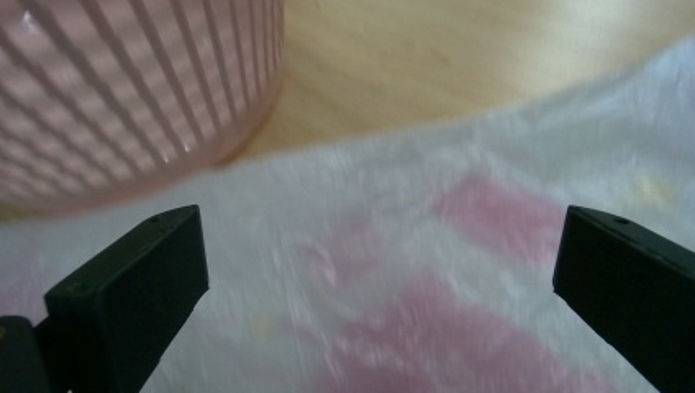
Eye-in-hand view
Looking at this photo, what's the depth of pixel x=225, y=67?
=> 153 mm
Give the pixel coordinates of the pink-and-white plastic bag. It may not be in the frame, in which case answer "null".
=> x=459, y=313
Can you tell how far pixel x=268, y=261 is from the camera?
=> 169 mm
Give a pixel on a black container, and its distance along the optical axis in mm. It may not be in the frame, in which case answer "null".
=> null
